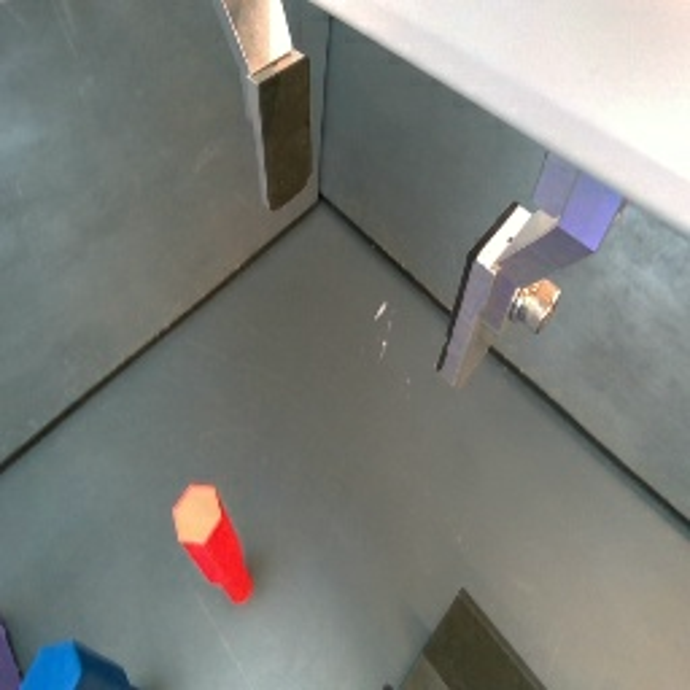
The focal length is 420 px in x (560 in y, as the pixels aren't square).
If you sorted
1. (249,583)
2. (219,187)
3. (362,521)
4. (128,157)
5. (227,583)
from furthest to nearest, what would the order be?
(219,187) > (128,157) > (362,521) > (249,583) > (227,583)

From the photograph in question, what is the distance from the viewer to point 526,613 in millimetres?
267

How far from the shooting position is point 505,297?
0.357 ft

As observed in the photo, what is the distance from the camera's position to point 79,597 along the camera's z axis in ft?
0.889

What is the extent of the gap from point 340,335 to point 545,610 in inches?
8.35

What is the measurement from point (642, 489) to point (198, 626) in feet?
1.040

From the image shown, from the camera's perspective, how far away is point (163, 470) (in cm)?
31.1

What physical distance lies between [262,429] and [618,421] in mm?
264

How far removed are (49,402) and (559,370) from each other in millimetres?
393

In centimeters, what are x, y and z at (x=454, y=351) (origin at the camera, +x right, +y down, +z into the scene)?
(3.6, 0.1, 12.9)

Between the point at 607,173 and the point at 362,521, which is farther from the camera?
the point at 362,521

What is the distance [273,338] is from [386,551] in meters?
0.162

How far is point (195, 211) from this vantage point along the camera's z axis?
0.371 m

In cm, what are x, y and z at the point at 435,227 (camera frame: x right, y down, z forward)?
(8.7, -8.0, 37.2)

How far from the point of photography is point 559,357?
0.327 metres

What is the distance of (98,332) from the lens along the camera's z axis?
33.4 cm

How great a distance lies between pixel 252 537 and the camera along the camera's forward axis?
0.289m

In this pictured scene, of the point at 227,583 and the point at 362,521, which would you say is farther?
the point at 362,521

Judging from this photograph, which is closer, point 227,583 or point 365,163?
point 227,583

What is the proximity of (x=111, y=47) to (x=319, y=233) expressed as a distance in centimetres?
20.8

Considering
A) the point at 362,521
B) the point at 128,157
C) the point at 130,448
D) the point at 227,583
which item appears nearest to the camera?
the point at 227,583

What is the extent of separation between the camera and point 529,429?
1.071 ft

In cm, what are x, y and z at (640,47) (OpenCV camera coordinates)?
(4.4, -3.3, 6.1)
